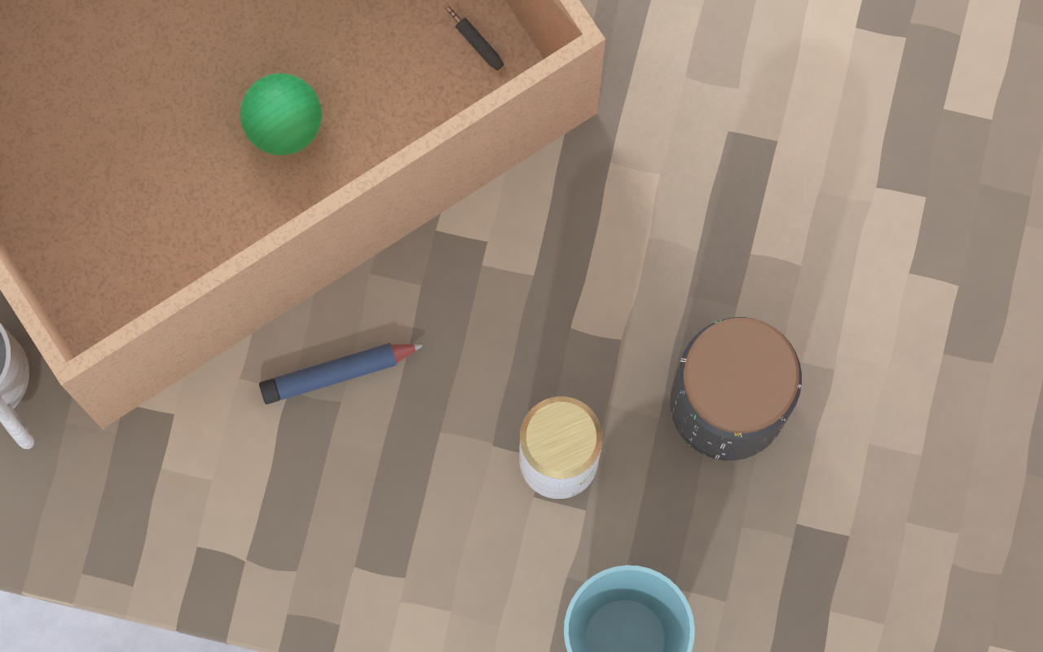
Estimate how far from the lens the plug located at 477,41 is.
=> 8.0 feet.
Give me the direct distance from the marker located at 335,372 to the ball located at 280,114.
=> 0.6 feet.
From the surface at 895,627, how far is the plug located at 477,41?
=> 1.6 feet.
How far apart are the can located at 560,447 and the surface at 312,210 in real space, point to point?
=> 0.7 feet.
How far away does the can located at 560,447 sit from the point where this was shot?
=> 7.4 feet.
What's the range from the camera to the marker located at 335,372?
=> 7.8 feet.
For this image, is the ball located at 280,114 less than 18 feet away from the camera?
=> Yes.
